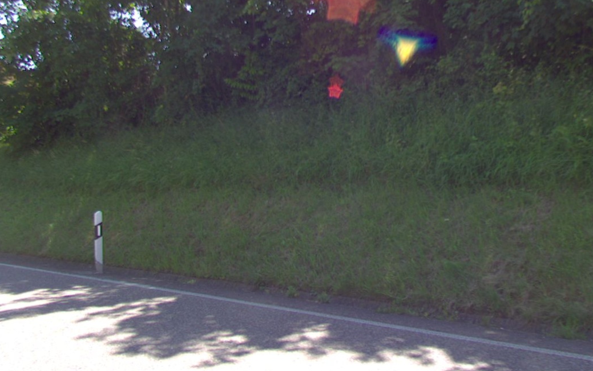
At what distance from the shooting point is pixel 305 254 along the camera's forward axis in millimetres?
8612

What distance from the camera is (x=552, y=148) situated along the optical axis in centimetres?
784

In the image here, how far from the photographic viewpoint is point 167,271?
10197 mm

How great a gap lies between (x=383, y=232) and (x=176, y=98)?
29.2 feet

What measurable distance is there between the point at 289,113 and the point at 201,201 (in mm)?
2944

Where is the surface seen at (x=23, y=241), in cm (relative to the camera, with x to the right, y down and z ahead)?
(-647, 129, 1380)

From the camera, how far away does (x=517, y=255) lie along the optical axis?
22.1 feet

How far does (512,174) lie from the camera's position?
308 inches

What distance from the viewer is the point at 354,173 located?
374 inches

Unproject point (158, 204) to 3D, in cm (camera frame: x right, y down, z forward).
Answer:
(-293, 39, 1232)

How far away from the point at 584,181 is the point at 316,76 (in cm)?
688

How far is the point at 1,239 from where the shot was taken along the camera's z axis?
47.3ft

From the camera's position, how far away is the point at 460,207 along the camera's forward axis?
7.90 m

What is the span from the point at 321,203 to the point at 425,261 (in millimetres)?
2637

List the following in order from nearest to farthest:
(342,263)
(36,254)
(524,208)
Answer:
1. (524,208)
2. (342,263)
3. (36,254)

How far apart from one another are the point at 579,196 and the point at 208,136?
8910mm

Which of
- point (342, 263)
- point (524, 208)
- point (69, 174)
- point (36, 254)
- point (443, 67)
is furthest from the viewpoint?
point (69, 174)

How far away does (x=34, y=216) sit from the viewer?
14772mm

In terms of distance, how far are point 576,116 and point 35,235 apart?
12.0m

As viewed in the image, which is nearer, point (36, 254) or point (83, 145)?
point (36, 254)

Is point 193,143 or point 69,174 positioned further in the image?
point 69,174

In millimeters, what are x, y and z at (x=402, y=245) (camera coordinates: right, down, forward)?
(1461, 803, 7760)

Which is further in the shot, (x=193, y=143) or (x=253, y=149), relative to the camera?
(x=193, y=143)
